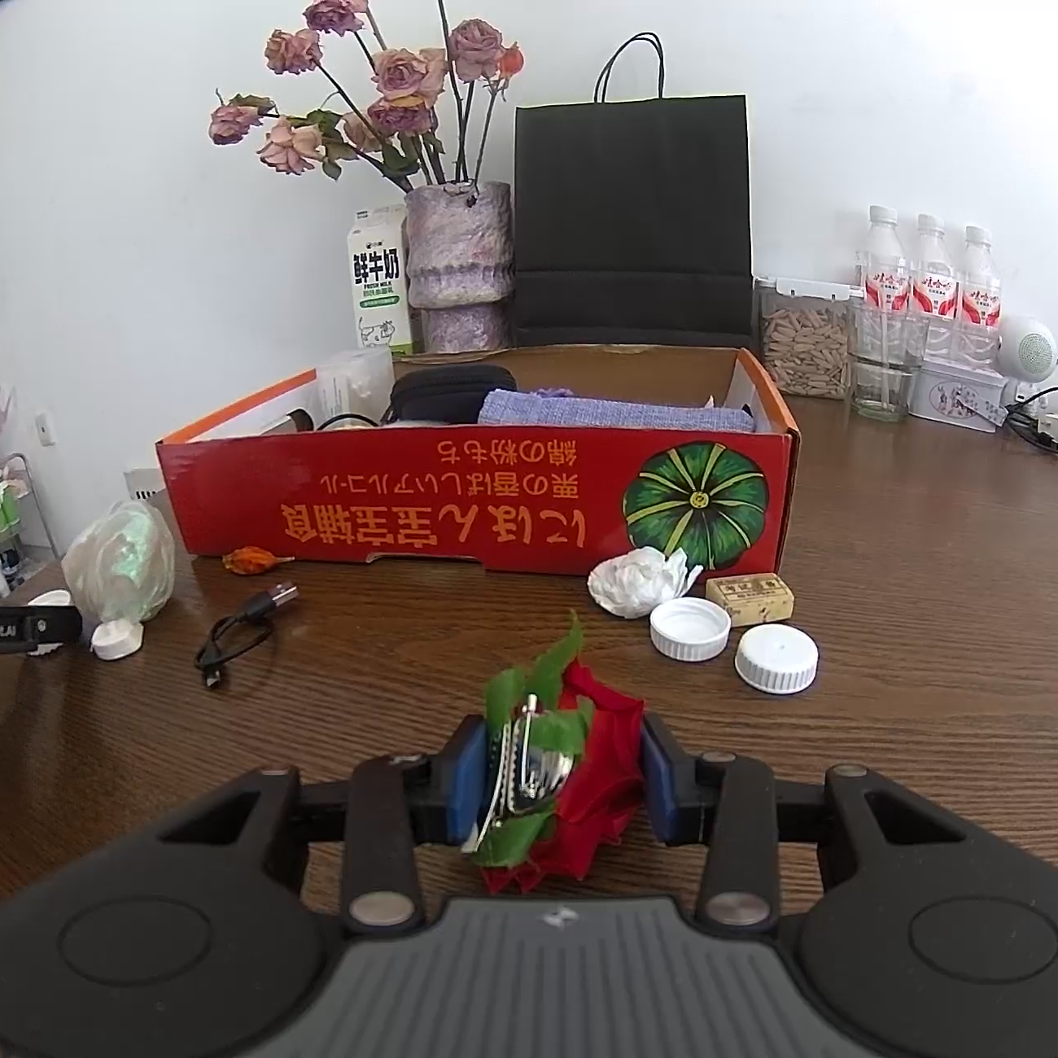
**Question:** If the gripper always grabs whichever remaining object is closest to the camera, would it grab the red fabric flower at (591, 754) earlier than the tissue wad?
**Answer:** yes

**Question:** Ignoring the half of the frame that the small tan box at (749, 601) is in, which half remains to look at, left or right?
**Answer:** left

